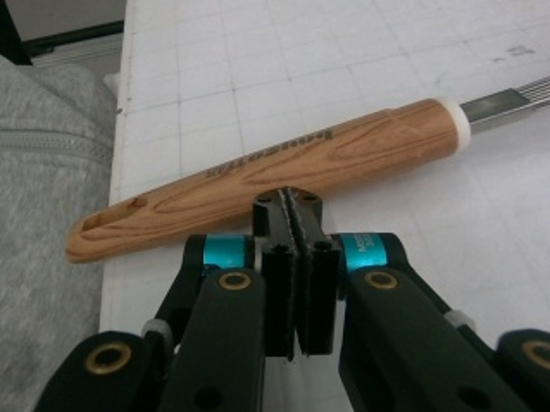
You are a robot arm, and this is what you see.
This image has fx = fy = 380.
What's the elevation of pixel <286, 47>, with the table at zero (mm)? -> 0 mm.
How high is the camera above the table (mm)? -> 105 mm.
